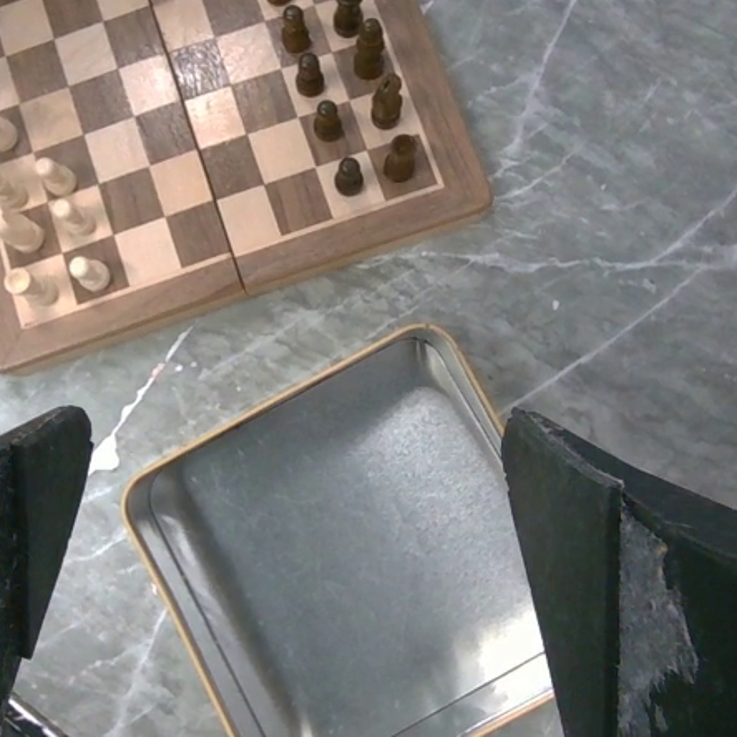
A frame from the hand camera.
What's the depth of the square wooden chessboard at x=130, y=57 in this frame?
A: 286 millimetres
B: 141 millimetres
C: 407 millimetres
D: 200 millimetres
C
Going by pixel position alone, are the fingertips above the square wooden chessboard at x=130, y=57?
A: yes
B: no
B
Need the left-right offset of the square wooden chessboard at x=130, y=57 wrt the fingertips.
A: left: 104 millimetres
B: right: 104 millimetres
A
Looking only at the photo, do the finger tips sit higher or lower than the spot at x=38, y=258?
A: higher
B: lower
B
